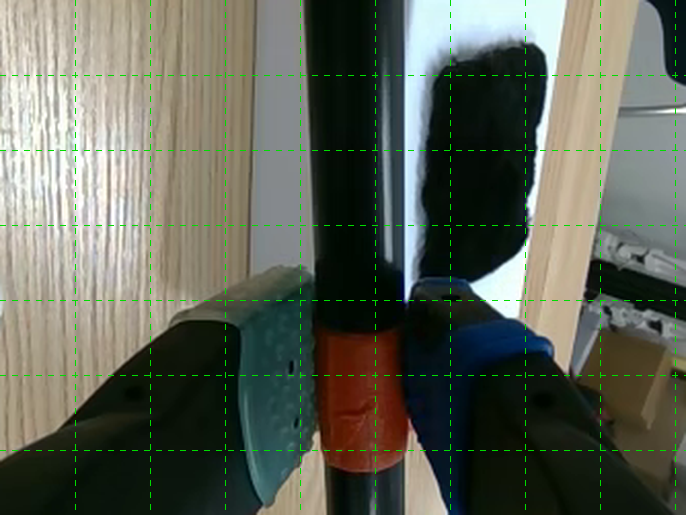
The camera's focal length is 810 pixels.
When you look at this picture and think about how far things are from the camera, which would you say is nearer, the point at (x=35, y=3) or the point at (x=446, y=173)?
point at (x=35, y=3)

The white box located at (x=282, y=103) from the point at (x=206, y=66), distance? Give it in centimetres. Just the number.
3.1

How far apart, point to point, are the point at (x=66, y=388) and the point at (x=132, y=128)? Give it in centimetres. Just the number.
10.0

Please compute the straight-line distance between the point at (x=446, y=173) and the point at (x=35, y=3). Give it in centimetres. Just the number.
14.8

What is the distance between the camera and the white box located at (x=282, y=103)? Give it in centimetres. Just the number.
32.1

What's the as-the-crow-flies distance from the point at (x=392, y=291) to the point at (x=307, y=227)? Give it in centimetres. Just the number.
20.8

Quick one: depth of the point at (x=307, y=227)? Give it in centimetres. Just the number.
32.6

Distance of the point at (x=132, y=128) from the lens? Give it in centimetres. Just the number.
29.8

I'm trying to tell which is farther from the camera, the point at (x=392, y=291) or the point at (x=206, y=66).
point at (x=206, y=66)

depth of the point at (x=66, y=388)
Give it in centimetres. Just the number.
31.1

